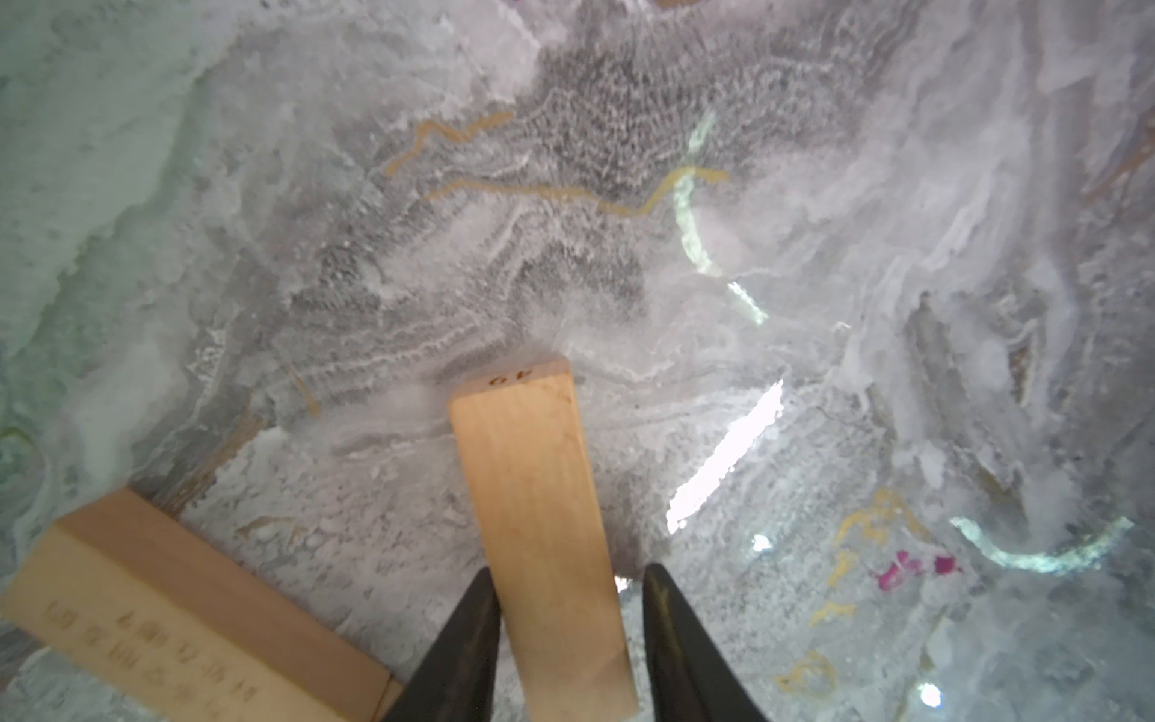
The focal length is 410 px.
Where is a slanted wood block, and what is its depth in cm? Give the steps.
Pixel: (515, 419)
Opposite edges: (488, 561), (604, 537)
Size in the image = √((604 - 488)² + (561 - 537)²) = 118 px
True size ≈ 2.4 cm
Depth = focal length · true size / size in the image = 410 · 2.4 / 118 = 8.3 cm
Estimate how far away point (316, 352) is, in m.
0.09
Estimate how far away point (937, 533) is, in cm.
10.1
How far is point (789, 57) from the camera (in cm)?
8.2
